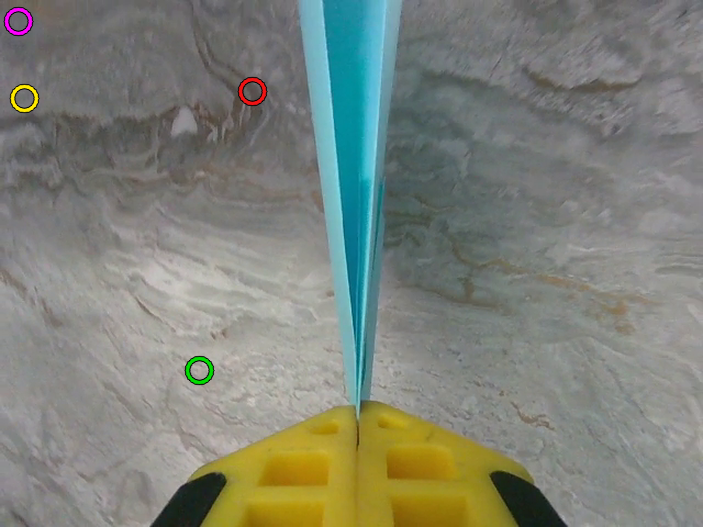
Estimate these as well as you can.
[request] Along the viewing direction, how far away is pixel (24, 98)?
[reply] Approximately 34.2cm.
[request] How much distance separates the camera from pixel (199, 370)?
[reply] Approximately 23.1cm.
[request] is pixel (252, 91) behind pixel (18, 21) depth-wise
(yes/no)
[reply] No.
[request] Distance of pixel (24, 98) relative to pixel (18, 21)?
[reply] Approximately 7.3cm.
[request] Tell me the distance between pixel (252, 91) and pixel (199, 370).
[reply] Approximately 15.4cm.
